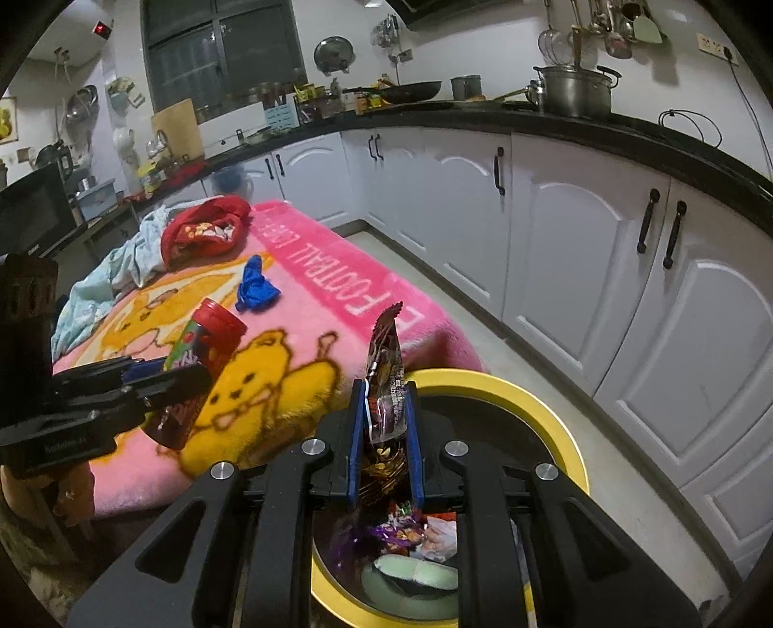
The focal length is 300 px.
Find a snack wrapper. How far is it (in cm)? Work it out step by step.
Location: (384, 387)
Opposite edges: (365, 402), (404, 404)
Size in the image = sqrt((404 - 365)^2 + (404 - 402)^2) = 39 px
Actual size ≈ 1.4 cm
Depth = focal length * actual size / size in the image = 300 * 1.4 / 39 = 10.8 cm
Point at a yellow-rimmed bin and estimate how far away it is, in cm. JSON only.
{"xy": [503, 387], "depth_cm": 27.8}
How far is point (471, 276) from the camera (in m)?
0.986
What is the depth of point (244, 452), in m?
0.233
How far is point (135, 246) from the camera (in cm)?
54.0
